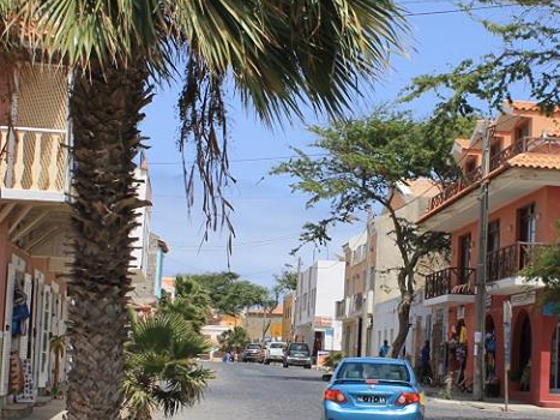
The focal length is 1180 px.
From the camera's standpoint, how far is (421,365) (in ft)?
169

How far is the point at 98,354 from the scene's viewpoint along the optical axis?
956cm

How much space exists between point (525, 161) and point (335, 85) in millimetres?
26002

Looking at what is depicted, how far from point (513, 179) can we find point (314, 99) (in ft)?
88.0

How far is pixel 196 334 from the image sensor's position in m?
20.5

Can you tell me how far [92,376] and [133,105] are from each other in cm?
226

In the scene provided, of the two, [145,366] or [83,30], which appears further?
[145,366]

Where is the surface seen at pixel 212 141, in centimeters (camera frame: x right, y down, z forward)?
(-59, -61, 1054)

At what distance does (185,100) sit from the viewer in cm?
1080

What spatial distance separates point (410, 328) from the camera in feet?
193

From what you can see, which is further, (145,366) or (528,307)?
(528,307)

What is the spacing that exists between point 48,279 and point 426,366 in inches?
993

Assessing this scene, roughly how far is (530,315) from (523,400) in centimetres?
276

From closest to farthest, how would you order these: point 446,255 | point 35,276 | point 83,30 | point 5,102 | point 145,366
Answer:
point 83,30 → point 5,102 → point 145,366 → point 35,276 → point 446,255

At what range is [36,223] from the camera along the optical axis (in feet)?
72.2

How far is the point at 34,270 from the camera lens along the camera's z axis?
25191 mm

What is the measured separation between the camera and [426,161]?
49.1 m

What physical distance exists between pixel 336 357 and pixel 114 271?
60.4m

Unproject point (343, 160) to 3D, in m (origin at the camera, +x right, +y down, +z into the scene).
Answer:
(2.67, -2.09, 49.54)

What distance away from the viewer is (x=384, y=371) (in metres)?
20.1

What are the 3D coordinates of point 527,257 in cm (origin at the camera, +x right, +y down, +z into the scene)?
(785, 151, 3709)

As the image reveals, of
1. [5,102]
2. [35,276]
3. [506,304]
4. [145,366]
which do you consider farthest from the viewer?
[506,304]

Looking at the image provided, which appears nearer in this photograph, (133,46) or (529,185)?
(133,46)
